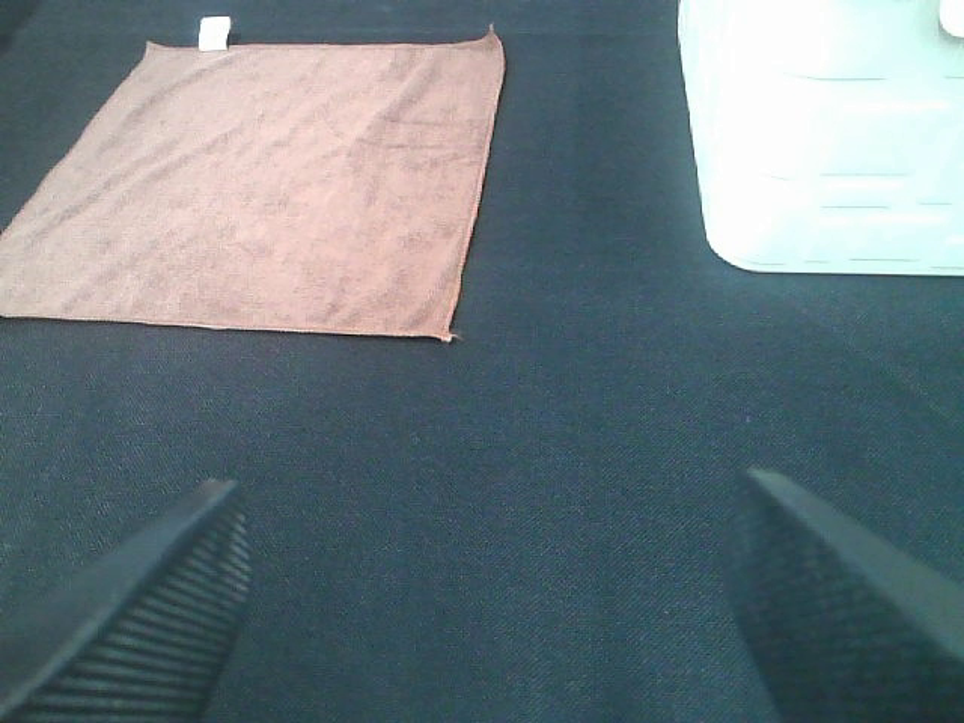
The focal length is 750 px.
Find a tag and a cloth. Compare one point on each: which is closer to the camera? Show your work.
Tag: pixel (216, 26), depth ~ 67.7 cm
Cloth: pixel (252, 187), depth ~ 54.2 cm
Comparison: 54.2 < 67.7
Answer: cloth
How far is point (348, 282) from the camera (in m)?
0.480
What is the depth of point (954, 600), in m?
0.080
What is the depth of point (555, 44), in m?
0.635
